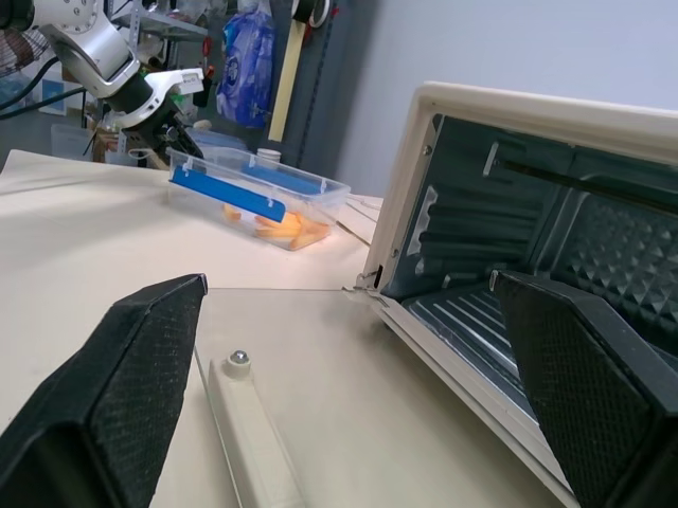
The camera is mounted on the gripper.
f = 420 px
### Pixel (460, 491) and pixel (511, 253): how much farther off is the second one?
~0.182 metres.

